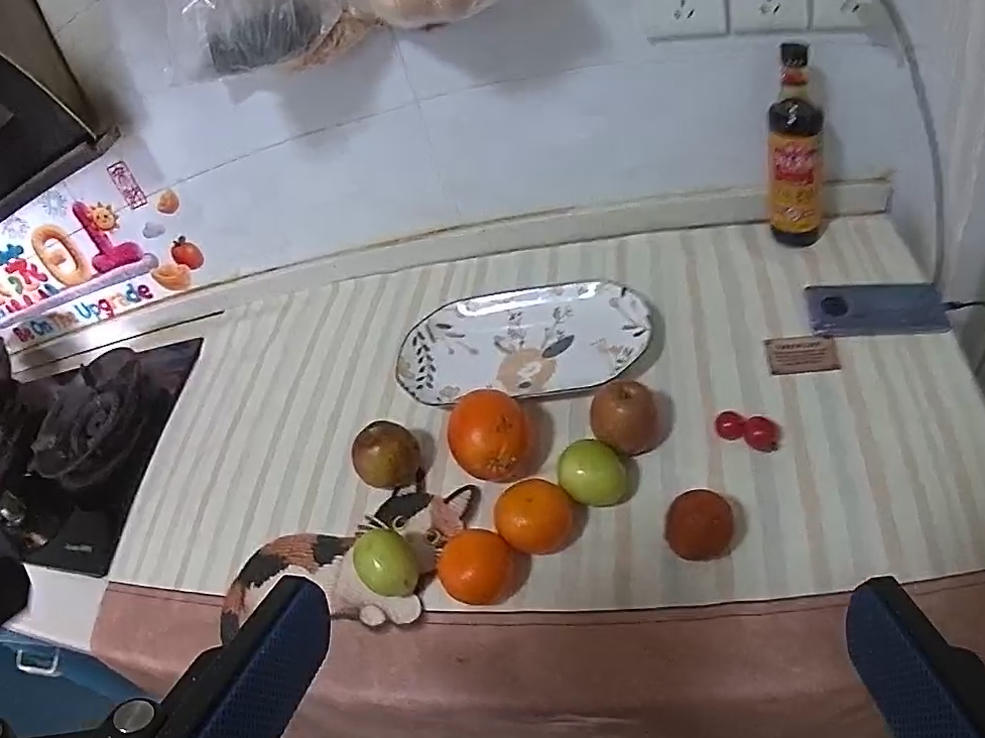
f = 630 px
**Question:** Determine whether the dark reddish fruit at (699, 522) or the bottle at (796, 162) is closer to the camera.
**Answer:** dark reddish fruit

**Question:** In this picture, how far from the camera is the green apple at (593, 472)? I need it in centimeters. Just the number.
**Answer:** 51.3

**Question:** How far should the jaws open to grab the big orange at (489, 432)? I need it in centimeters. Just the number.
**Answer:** 7.5

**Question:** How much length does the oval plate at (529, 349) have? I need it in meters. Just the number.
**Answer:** 0.284

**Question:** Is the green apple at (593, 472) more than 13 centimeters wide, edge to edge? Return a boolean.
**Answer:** false

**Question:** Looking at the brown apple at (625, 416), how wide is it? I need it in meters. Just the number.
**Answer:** 0.065

